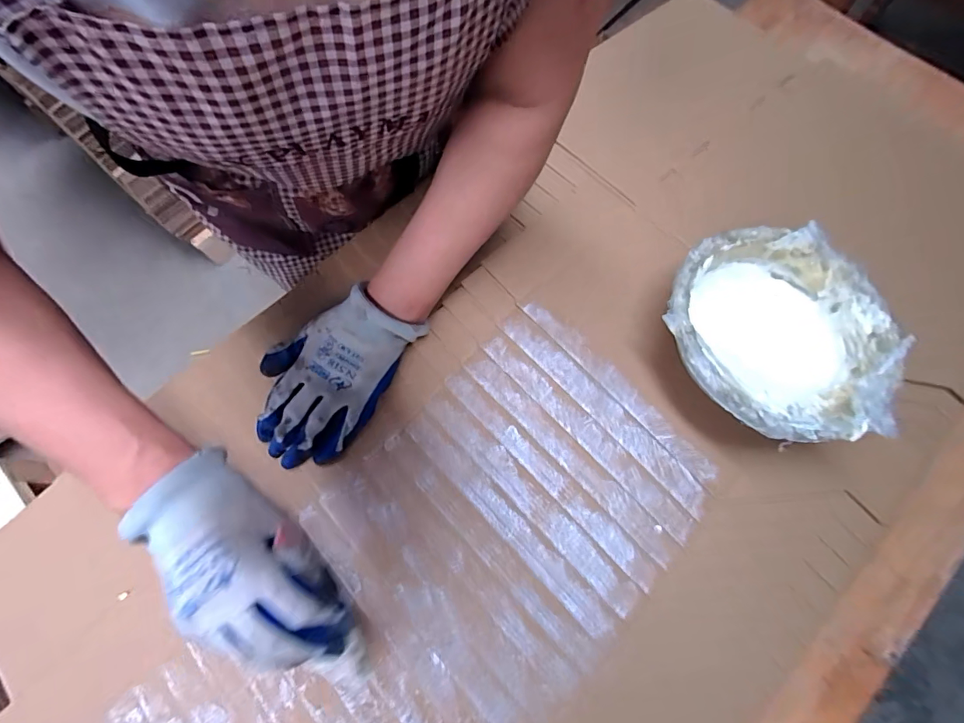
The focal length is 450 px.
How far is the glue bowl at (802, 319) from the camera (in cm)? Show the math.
Edges: (671, 334), (912, 336)
True size ≈ 21.8 cm
Size in the image = √((912 − 671)² + (336 − 334)²) = 241 px
Depth = focal length × true size / size in the image = 450 × 21.8 / 241 = 40.7 cm
